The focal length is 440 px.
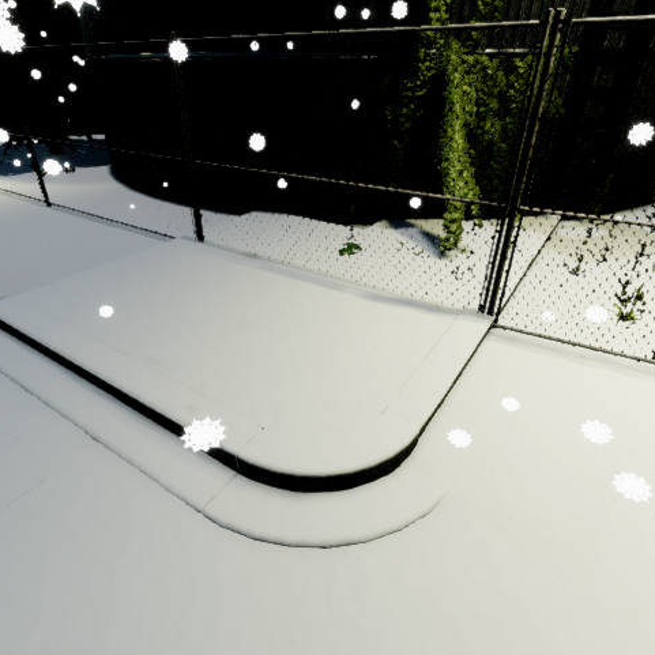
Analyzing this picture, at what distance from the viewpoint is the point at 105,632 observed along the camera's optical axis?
251 cm

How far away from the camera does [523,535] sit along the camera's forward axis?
3.07 m

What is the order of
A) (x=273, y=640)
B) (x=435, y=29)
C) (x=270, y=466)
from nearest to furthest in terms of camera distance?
(x=273, y=640)
(x=270, y=466)
(x=435, y=29)

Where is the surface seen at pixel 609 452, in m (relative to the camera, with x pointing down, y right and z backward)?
(1.02, 2.30, -3.66)

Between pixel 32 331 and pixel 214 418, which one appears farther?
pixel 32 331

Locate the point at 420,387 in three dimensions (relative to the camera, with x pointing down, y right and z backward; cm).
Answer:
(55, 85, -404)

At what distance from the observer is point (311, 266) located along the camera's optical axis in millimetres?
6542

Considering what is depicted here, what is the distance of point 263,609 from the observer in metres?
2.65

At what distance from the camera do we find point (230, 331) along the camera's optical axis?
4881 millimetres

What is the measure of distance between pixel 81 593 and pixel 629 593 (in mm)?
3428

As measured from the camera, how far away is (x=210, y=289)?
5808mm

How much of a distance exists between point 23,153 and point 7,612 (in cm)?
1836

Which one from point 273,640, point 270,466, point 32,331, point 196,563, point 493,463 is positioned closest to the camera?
point 273,640

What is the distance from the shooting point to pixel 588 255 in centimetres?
749

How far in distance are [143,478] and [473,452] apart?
266 cm

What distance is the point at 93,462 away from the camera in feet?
11.7

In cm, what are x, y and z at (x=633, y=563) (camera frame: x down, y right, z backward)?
(156, 202, -297)

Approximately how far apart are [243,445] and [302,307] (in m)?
2.37

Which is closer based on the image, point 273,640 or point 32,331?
point 273,640

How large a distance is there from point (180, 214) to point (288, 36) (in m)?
5.15

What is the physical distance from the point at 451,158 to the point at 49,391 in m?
6.28

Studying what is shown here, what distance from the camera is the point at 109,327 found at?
4.93 meters

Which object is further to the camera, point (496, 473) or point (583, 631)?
point (496, 473)
